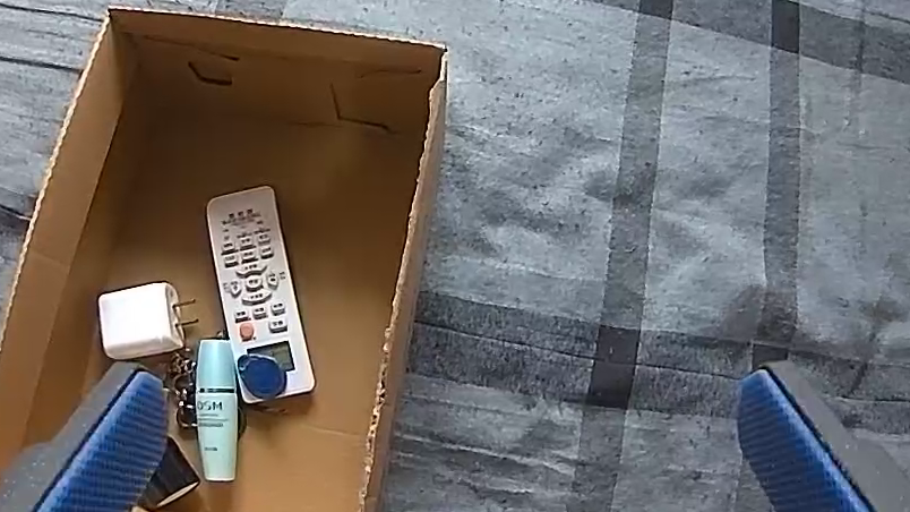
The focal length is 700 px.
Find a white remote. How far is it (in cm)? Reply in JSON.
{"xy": [258, 304], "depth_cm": 41.1}
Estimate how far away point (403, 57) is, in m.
0.388
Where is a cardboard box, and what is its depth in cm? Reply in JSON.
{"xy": [183, 110], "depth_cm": 47.4}
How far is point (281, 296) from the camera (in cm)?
41.4
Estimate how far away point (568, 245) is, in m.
0.456
